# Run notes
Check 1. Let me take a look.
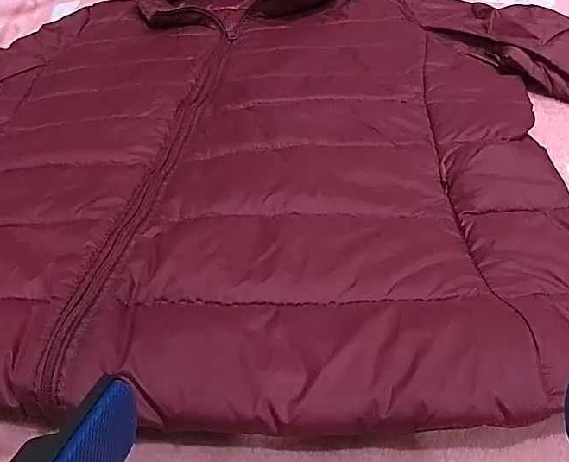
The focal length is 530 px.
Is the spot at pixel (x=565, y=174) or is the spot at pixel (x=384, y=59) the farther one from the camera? The spot at pixel (x=384, y=59).
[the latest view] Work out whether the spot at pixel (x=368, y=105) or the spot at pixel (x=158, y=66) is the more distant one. The spot at pixel (x=158, y=66).
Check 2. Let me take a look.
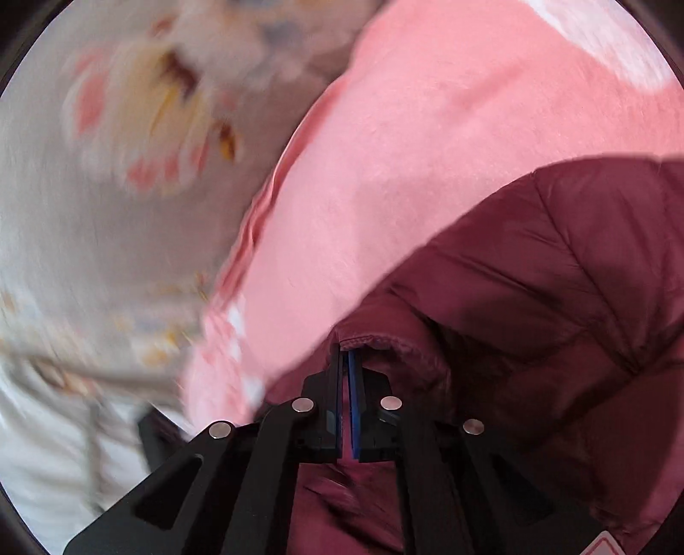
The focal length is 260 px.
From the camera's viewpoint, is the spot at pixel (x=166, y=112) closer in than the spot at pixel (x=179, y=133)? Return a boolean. True
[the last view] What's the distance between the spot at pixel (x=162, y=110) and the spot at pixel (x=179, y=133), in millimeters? Roughly 35 mm.
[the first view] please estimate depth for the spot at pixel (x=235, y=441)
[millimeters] Roughly 208 mm.
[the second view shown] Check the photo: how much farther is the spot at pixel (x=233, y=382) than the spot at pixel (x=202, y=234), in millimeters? Roughly 83 mm.
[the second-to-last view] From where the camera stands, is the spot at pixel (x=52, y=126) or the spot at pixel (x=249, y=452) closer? The spot at pixel (x=249, y=452).
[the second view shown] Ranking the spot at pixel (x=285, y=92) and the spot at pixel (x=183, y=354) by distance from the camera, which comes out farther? The spot at pixel (x=183, y=354).
